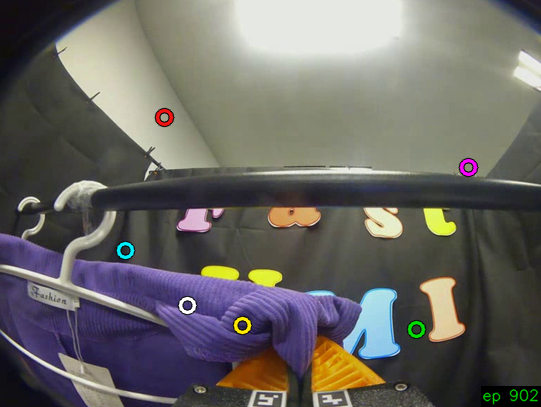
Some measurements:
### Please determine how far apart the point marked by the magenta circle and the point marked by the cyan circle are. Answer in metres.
3.523

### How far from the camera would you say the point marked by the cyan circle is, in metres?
0.849

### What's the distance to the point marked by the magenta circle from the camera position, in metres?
2.039

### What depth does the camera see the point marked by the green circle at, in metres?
0.509

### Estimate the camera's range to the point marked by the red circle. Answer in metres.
1.939

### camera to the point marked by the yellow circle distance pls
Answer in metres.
0.095

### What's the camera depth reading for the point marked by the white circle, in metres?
0.110

